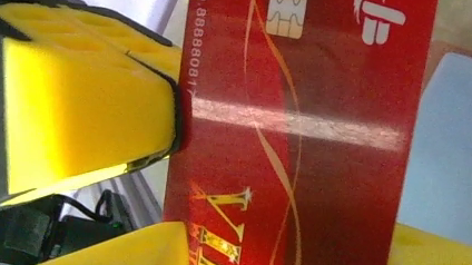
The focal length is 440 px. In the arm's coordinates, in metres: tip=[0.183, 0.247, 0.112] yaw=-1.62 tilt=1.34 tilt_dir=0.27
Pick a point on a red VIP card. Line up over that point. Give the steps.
Red VIP card: pixel (306, 42)
Where the gripper would land: (271, 240)
Offset right in the image ≈ 0.035 m
Offset up in the image ≈ 0.021 m
Image right, in the arm's axes = (cos(yaw), sin(yaw)) = (cos(-1.62), sin(-1.62)) = (-0.049, -0.999)
Image up, in the arm's axes = (-sin(yaw), cos(yaw)) = (0.999, -0.049)
Move = offset right × image right + offset up × image up = 0.035 × (-0.049, -0.999) + 0.021 × (0.999, -0.049) = (0.019, -0.036) m
Target = tip + move = (0.183, 0.247) + (0.019, -0.036) = (0.202, 0.211) m
Length of the move = √(0.019² + (-0.036)²) = 0.041 m
Lined up before the move (within 0.02 m)? 0.041 ≥ 0.02, so no
